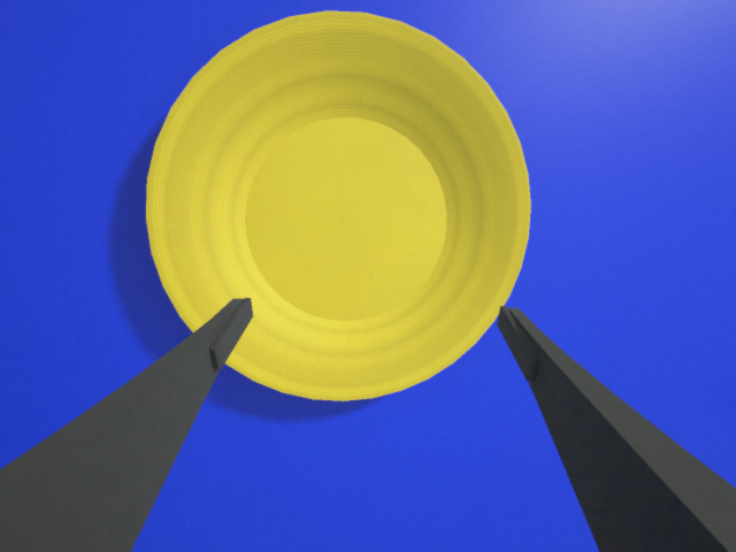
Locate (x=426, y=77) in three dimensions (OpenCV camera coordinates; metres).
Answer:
(0.032, -0.108, 0.199)

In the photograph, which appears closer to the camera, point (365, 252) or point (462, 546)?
point (365, 252)

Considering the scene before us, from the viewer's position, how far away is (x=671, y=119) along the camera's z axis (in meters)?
0.242

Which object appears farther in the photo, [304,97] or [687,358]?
[687,358]

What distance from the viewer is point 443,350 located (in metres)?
0.234

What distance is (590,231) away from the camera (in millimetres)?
252

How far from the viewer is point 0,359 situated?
21.3 cm

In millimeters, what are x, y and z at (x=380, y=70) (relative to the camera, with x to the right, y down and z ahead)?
(7, -111, 197)

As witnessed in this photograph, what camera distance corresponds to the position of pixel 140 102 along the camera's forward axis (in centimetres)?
19.6

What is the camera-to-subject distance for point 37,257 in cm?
20.5

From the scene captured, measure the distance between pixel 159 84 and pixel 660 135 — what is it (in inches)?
12.26

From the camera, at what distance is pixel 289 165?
0.210 meters

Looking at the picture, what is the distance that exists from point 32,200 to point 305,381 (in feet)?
0.591

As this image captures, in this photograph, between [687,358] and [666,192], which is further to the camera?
[687,358]

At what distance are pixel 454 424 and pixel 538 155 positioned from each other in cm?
19.6

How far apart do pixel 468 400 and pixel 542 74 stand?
222 millimetres

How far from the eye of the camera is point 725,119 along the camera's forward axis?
0.814 feet
